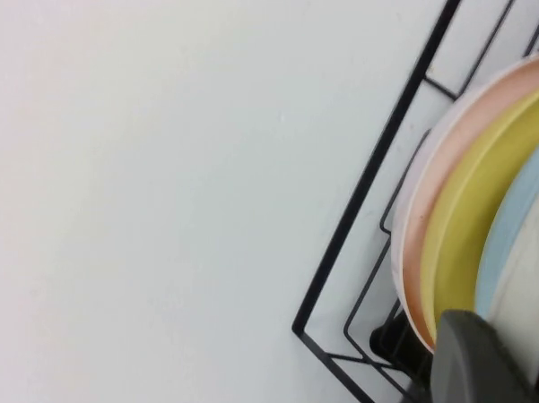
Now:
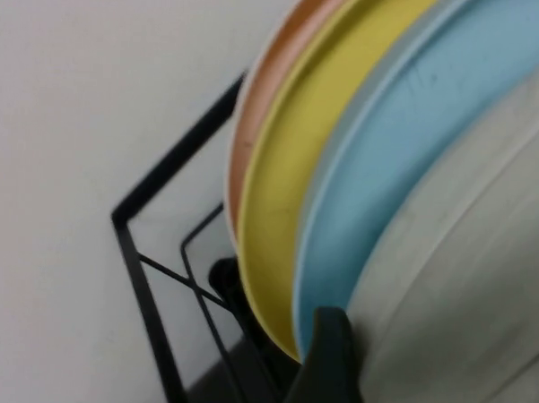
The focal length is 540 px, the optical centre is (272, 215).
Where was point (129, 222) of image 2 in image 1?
[305, 327]
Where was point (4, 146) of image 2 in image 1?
[215, 309]
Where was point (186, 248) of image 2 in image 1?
[348, 332]
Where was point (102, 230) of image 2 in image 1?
[288, 341]
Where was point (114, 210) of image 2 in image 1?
[293, 324]
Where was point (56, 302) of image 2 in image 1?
out of view
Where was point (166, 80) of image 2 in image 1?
[304, 223]
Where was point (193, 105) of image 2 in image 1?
[326, 231]
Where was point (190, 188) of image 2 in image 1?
[339, 287]
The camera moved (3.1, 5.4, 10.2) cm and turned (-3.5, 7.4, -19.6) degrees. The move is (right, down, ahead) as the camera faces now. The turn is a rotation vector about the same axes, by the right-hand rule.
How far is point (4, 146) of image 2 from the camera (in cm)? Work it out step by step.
Match in image 1: (215, 309)
Lens distortion: small
With the camera's turn undone = (215, 309) rotated by (3.5, -7.4, 19.6) degrees = (122, 241)
Disparity in x = 122 − 4 = 118 px
Pixels from centre = 122 − 272 = -150 px
Depth = (focal length × move right − pixels from centre × move ahead) ÷ disparity = (540 × 3.1 − (-150) × 10.2) ÷ 118 = (1674 − (-1530)) ÷ 118 = 3204 ÷ 118 = 27.2 cm
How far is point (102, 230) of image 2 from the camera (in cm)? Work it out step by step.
Match in image 1: (288, 341)
Lens distortion: small
With the camera's turn undone = (288, 341) rotated by (3.5, -7.4, 19.6) degrees = (182, 295)
Disparity in x = 182 − 102 = 80 px
Pixels from centre = 182 − 272 = -90 px
Depth = (focal length × move right − pixels from centre × move ahead) ÷ disparity = (540 × 3.1 − (-90) × 10.2) ÷ 80 = (1674 − (-918)) ÷ 80 = 2592 ÷ 80 = 32.4 cm
